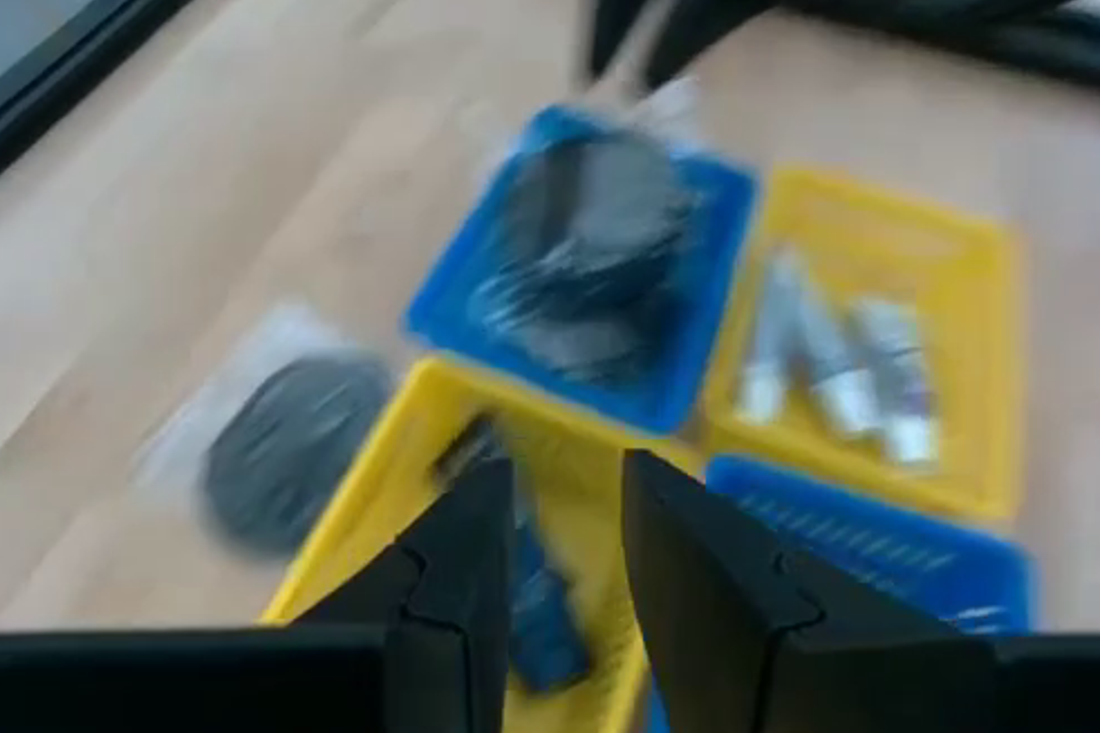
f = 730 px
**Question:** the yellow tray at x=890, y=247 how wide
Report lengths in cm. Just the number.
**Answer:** 11.9

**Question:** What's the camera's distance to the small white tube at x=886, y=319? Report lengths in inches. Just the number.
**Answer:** 13.8

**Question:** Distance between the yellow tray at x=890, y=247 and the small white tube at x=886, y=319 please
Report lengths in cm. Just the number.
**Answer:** 3.5

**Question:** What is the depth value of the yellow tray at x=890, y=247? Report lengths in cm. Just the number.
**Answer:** 35.1

